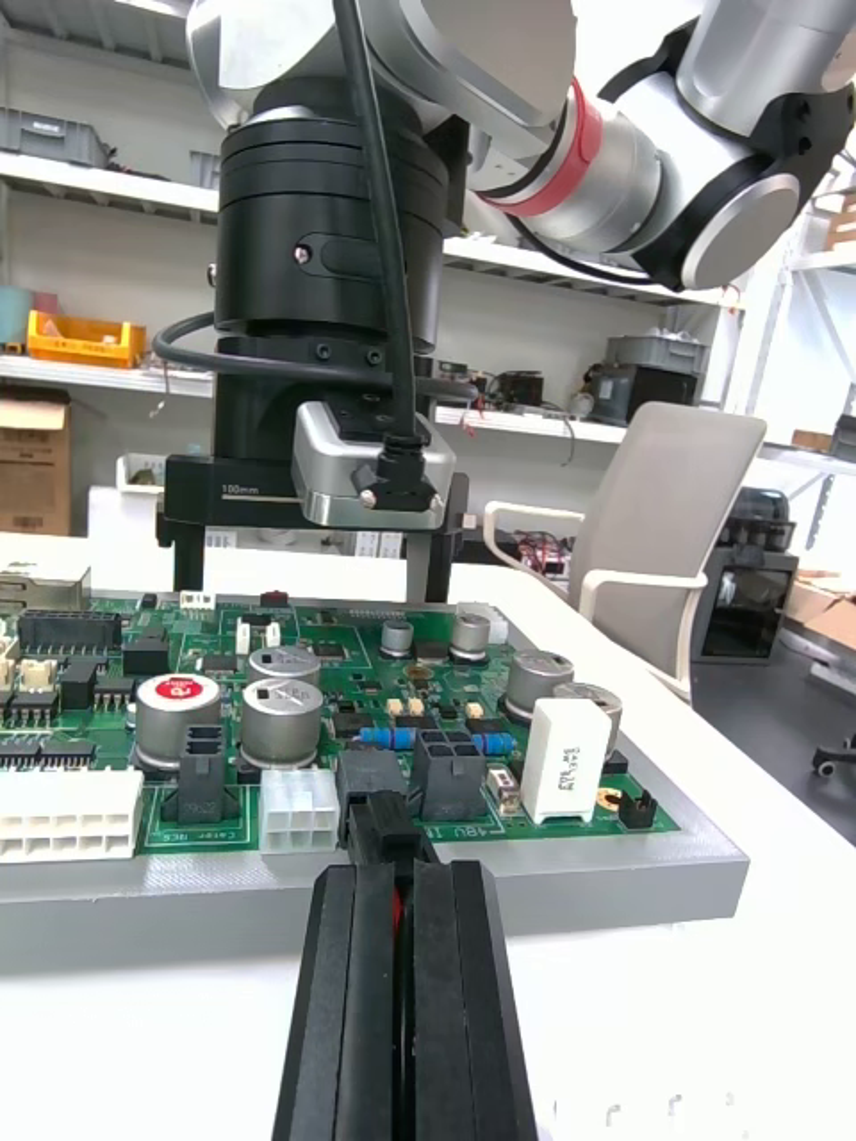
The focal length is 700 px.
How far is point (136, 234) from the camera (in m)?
2.455
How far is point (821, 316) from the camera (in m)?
3.088
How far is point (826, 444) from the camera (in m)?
3.188
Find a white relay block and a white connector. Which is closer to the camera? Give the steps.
White relay block: at (566, 751), depth ≈ 16.0 cm
White connector: at (102, 813), depth ≈ 13.0 cm
Comparison: 13.0 < 16.0
Answer: white connector
